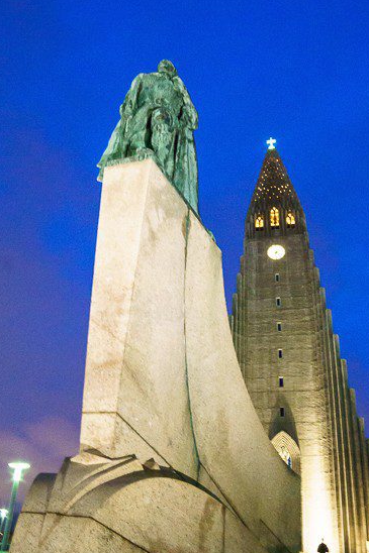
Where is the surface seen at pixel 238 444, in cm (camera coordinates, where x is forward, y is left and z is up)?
(443, -53, -166)

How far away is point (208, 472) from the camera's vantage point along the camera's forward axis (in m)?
3.94

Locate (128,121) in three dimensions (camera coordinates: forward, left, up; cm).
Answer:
(531, 57, 155)

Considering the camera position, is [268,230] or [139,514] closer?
[139,514]

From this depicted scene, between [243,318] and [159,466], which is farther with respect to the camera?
[243,318]

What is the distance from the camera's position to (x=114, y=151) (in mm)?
5041

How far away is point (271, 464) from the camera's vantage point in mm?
4709

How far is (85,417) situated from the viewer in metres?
3.42

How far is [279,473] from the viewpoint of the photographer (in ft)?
15.7

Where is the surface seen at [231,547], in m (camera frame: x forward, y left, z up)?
(3.34, -0.36, -2.10)

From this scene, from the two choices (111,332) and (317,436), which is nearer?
(111,332)

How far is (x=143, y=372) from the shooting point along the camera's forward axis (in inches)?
147

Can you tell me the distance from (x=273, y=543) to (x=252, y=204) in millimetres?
36377

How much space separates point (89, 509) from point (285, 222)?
36.1 meters

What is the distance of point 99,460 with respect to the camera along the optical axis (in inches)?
121

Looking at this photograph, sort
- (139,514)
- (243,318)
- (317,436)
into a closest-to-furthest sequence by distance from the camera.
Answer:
(139,514) → (317,436) → (243,318)

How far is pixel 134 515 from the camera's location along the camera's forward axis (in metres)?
2.83

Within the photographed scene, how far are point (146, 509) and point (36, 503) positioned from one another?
698 mm

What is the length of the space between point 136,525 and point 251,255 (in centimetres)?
3316

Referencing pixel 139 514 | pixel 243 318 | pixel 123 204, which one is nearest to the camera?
pixel 139 514

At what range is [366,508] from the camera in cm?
2418

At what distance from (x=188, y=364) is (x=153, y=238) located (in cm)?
119

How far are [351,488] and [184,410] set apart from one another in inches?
998
